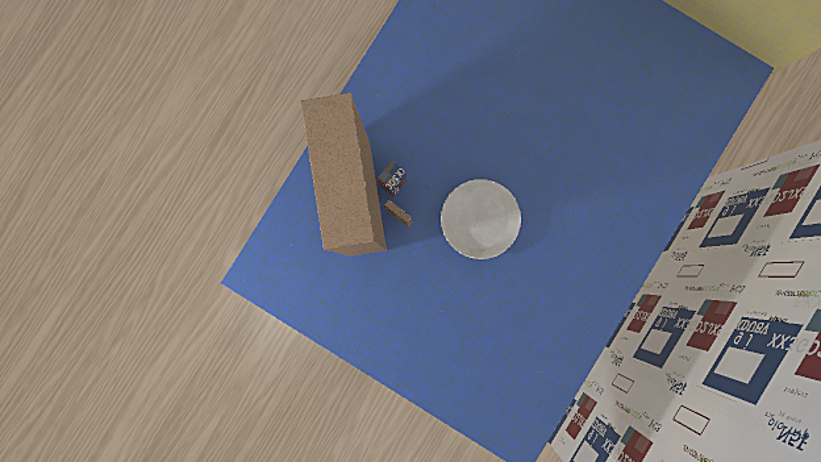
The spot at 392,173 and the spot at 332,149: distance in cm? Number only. 18
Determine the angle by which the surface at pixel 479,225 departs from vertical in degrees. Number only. 90
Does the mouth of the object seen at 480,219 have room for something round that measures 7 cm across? yes
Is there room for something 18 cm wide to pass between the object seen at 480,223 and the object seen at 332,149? no
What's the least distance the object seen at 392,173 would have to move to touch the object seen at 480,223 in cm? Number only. 8
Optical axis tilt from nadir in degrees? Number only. 5
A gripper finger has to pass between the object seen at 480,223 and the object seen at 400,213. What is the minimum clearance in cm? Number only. 5
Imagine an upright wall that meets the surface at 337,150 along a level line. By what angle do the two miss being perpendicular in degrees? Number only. 0
